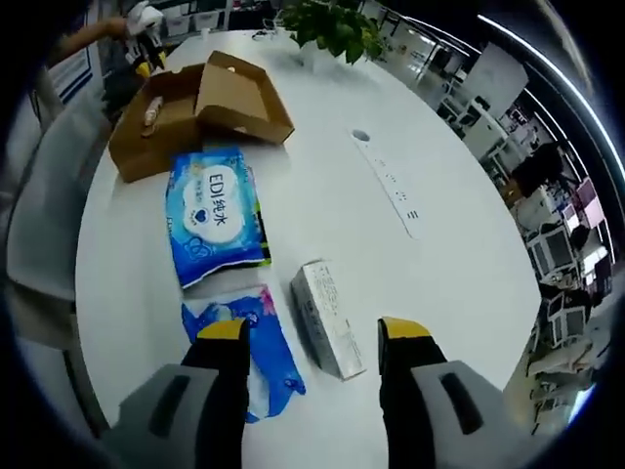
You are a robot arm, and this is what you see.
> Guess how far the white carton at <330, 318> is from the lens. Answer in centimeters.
17.2 centimeters
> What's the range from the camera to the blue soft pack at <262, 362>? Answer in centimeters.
14.3 centimeters
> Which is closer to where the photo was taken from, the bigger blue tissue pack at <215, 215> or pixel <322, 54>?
The bigger blue tissue pack at <215, 215>
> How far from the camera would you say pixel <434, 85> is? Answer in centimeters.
325.8 centimeters
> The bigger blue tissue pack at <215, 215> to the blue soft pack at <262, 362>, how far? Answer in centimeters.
16.4 centimeters
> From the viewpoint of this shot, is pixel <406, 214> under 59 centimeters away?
Yes
